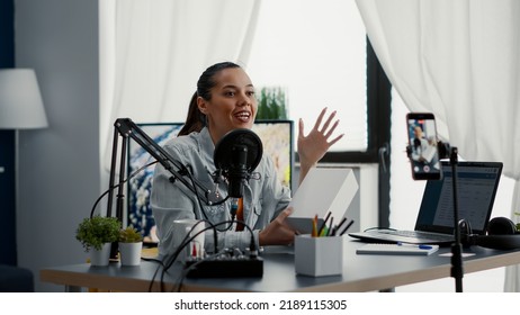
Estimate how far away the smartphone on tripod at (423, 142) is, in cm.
206.6
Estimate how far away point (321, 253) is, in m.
1.919
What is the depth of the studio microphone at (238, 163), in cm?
215.2
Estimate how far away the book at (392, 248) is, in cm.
234.4
